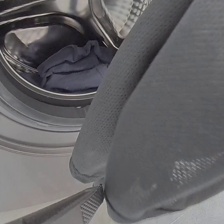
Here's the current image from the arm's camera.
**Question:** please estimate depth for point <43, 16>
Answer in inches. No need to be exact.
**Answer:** Estimated at 16 in.

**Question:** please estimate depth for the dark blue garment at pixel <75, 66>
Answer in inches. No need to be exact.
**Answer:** Estimated at 16 in.

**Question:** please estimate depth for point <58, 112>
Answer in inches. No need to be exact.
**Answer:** Estimated at 12 in.

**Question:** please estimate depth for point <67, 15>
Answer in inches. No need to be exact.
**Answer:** Estimated at 16 in.

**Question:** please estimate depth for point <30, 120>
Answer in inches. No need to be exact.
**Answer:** Estimated at 10 in.

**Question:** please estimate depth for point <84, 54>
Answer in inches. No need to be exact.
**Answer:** Estimated at 16 in.

